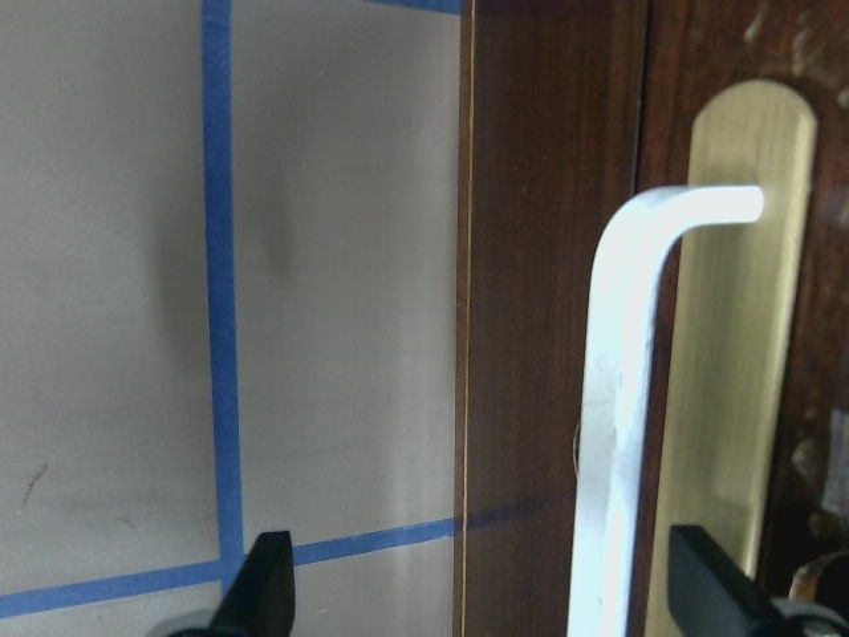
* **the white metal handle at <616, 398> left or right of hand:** right
